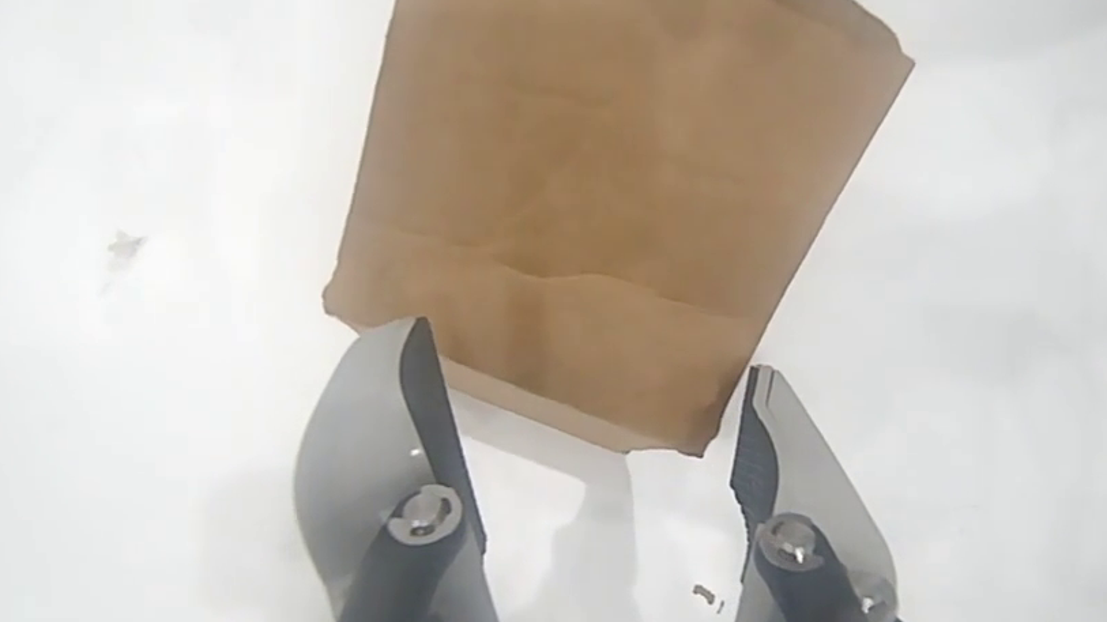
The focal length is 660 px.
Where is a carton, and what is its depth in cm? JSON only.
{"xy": [603, 177], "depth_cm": 11.5}
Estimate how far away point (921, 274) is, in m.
0.248
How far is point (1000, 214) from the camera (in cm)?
26.0
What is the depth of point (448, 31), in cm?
10.4
